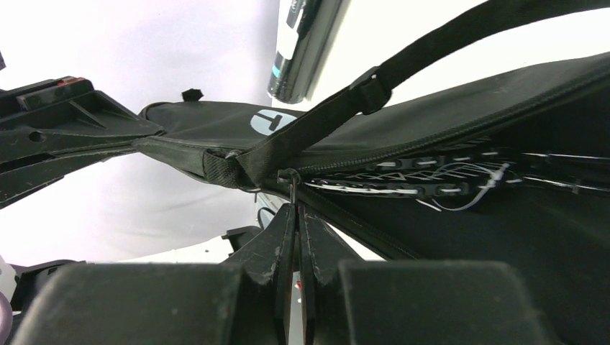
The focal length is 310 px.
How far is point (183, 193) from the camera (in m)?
0.717
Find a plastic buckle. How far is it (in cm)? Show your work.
Pixel: (369, 93)
Opposite edges: (360, 77), (382, 107)
Apparent span = √((382 − 360)² + (107 − 77)²) = 37 px
True span ≈ 1.5 cm
Depth = focal length × true span ÷ apparent span = 310 × 1.5 ÷ 37 = 12.6 cm
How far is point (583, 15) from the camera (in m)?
0.201
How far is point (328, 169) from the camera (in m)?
0.142
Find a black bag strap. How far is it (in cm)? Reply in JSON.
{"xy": [501, 14], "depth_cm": 10.0}
